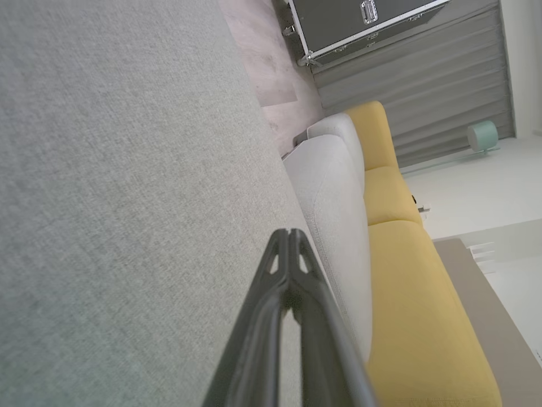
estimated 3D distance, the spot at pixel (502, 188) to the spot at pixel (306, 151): 1.947 metres
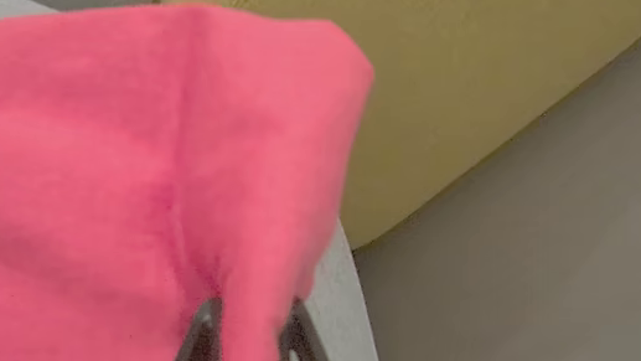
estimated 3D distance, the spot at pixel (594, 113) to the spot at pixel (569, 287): 0.142 metres
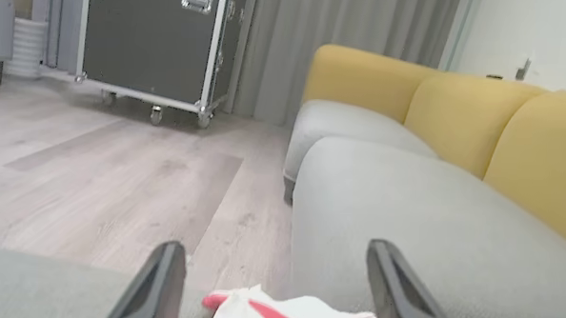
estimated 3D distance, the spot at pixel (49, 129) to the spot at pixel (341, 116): 1.301 metres
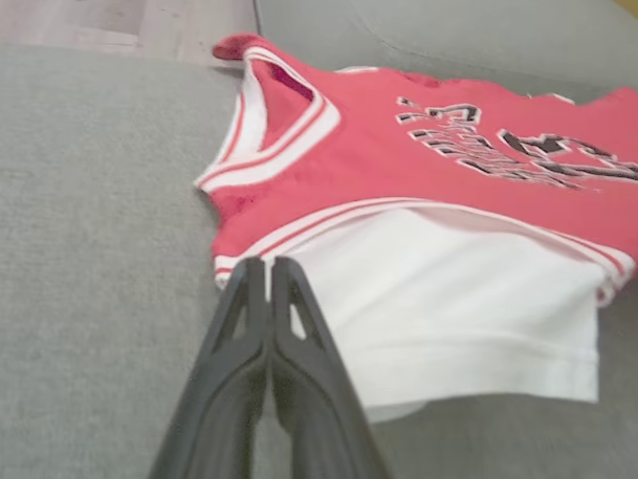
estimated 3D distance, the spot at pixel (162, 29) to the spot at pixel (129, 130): 1.000 metres
